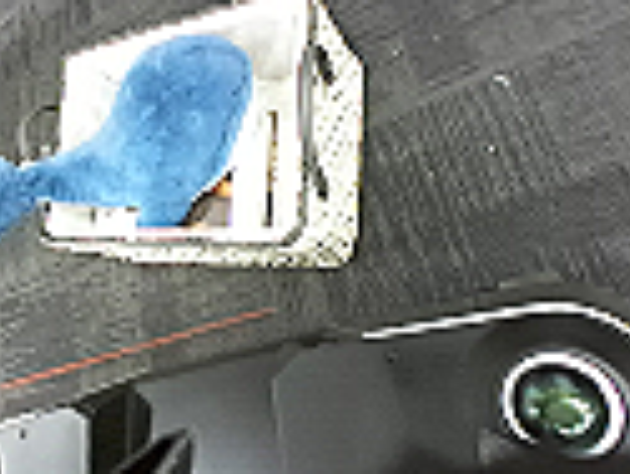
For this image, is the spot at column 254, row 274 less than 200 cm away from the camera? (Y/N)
Y.
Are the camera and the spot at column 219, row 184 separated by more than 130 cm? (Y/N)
N.
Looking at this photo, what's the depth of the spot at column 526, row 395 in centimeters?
It's about 24.9 cm away.
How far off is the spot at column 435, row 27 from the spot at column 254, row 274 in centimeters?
About 41.7 cm.
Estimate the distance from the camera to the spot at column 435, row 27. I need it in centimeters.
About 60.2 cm.
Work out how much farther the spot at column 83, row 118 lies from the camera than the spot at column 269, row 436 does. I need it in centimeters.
Close to 25.5 cm.
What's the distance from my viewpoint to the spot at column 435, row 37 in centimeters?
60.0 cm from the camera.
